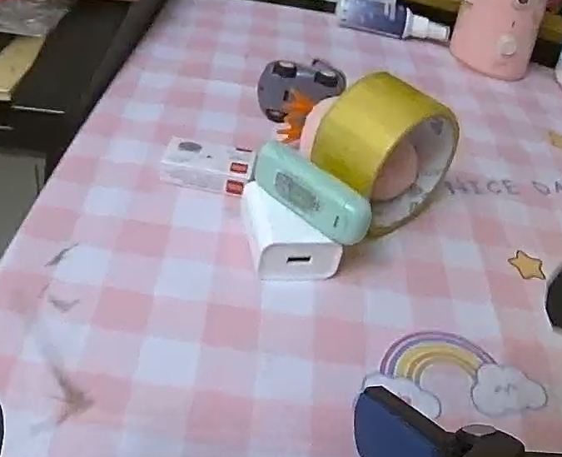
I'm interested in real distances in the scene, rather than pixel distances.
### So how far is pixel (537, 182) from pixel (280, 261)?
9.6 inches

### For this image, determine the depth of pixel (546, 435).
10.6 inches

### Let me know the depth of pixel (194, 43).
20.8 inches

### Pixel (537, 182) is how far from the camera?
17.6 inches

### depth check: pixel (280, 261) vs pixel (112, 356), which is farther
pixel (280, 261)

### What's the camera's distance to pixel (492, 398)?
11.1 inches

